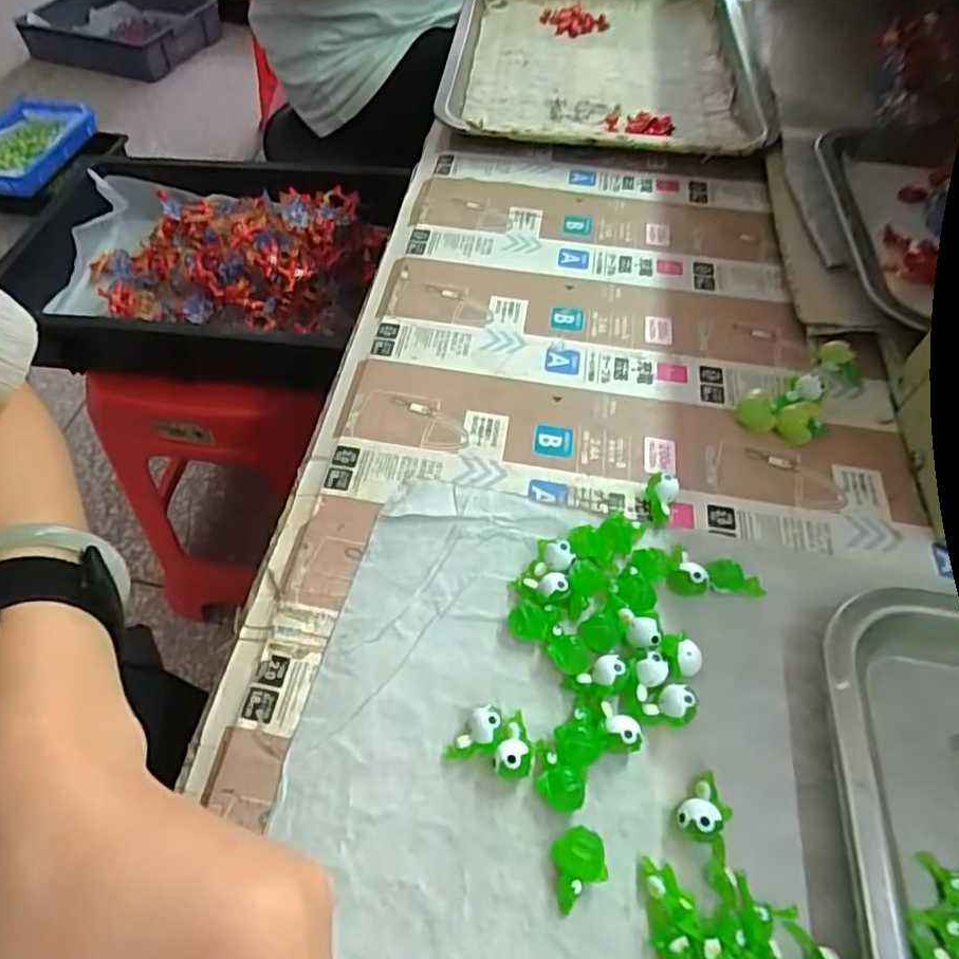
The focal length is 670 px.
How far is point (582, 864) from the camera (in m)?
0.23
